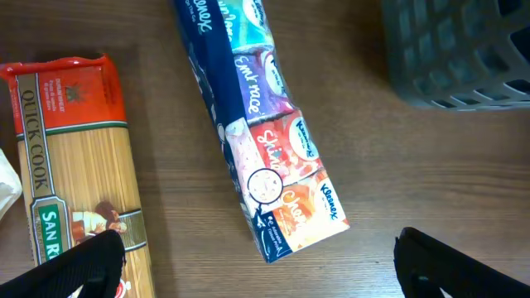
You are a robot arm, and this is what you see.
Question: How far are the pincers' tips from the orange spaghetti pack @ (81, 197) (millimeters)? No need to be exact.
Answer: about 187 mm

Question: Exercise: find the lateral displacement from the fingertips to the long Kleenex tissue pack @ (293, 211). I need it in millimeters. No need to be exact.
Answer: right: 22 mm

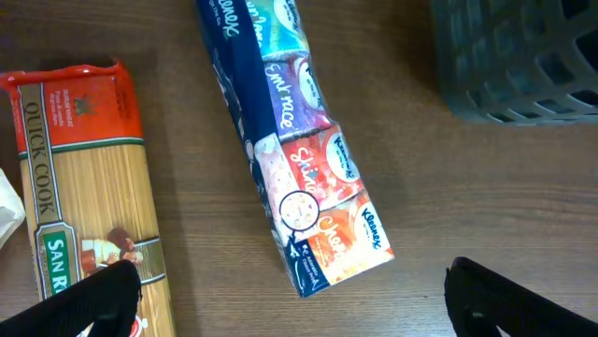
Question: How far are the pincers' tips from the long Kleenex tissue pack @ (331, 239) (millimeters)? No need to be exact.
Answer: about 114 mm

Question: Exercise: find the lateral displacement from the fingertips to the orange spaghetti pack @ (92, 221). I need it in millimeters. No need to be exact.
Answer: left: 146 mm

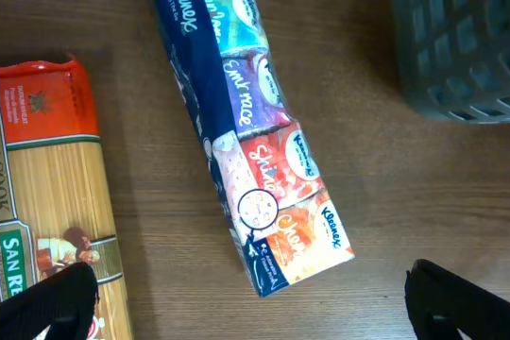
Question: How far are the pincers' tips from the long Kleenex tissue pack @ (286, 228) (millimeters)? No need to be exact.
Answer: about 111 mm

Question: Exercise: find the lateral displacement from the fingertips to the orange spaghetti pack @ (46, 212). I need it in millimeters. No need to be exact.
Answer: left: 147 mm

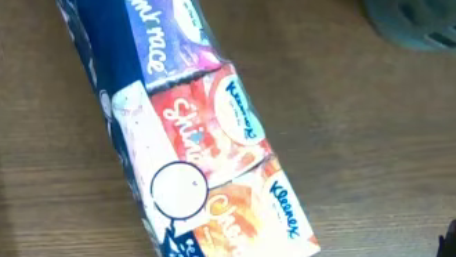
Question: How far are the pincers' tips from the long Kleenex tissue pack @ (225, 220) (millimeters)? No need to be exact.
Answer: about 120 mm

